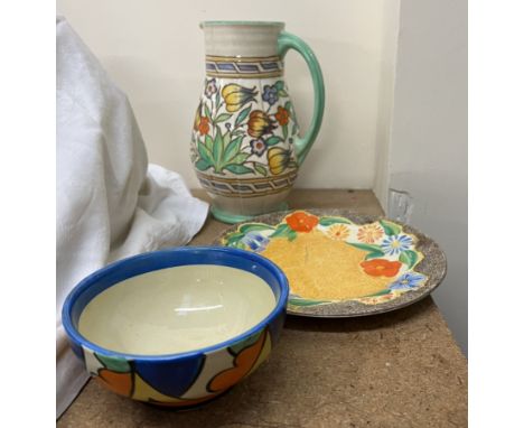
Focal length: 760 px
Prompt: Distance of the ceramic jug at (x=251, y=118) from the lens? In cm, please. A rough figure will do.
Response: Approximately 90 centimeters

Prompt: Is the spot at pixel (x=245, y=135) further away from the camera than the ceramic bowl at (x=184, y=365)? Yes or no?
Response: Yes

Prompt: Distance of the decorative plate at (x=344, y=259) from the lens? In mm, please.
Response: Approximately 839 millimeters

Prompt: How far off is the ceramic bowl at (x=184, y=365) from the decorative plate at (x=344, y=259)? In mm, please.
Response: Approximately 319 millimeters

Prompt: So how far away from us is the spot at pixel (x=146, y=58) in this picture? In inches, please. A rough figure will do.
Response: Approximately 43 inches

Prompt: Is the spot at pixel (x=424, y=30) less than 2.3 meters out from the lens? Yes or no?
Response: Yes

